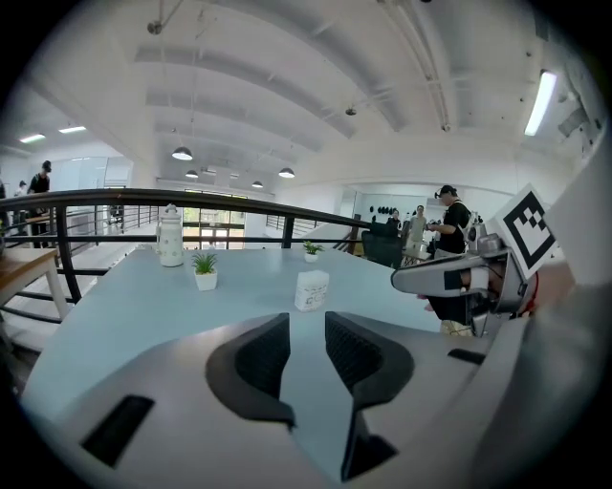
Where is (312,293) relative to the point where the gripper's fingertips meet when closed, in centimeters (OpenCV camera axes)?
(0.4, 5.2, 18.8)

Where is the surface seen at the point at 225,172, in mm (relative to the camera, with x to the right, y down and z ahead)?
(-3248, -2874, 5023)

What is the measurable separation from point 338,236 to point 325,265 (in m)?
2.92

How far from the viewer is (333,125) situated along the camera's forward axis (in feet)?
10.26

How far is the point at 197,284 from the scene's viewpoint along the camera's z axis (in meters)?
0.29

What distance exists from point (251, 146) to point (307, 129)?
1956mm

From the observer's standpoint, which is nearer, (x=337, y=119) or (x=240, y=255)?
(x=240, y=255)

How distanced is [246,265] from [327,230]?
2874 mm

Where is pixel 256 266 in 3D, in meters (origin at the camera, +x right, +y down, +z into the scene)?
(-0.183, 0.085, 0.514)

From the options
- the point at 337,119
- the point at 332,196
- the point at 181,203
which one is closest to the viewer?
the point at 181,203

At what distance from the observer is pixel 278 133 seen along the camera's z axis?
364.9 cm

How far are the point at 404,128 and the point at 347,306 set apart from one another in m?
4.29

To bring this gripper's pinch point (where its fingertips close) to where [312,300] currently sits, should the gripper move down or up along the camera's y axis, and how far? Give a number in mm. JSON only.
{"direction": "down", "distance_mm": 69}

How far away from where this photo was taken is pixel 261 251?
732mm

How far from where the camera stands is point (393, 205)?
433.3 centimetres

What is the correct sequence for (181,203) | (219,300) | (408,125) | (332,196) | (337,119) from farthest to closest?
(332,196) > (337,119) > (408,125) > (181,203) > (219,300)

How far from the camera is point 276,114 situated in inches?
117.40

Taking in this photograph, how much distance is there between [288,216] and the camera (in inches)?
37.72

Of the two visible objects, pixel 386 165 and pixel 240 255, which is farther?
pixel 386 165

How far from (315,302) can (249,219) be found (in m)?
6.51

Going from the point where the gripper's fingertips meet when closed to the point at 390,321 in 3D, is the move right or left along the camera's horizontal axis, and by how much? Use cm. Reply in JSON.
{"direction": "right", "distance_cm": 18.9}

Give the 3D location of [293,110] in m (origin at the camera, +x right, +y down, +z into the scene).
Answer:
(-0.332, -3.330, 2.839)

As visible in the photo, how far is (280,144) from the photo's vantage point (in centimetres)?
423.4

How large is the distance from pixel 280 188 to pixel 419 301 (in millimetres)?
6859

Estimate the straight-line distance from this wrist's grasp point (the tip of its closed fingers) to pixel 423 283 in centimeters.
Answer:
11.2

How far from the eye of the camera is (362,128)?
3.11 m
